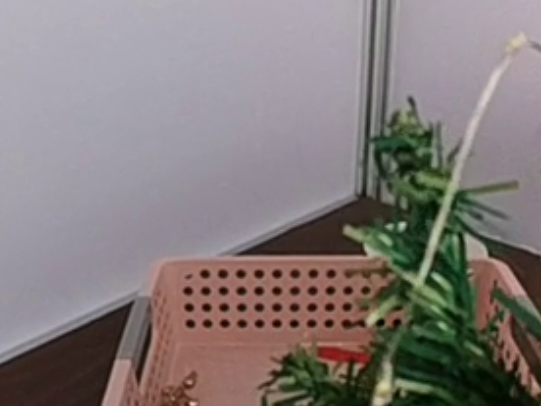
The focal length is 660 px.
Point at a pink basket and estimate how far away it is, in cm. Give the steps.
Position in the image: (212, 322)
Edge pixels: (158, 264), (261, 383)
Apparent size = sqrt((261 - 158)^2 + (383 - 264)^2) = 157 px
Actual size ≈ 12.8 cm
Distance from the camera = focal length * actual size / apparent size = 660 * 12.8 / 157 = 53.8 cm
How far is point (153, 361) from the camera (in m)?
0.481
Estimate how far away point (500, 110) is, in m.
0.791
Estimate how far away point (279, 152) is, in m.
0.794
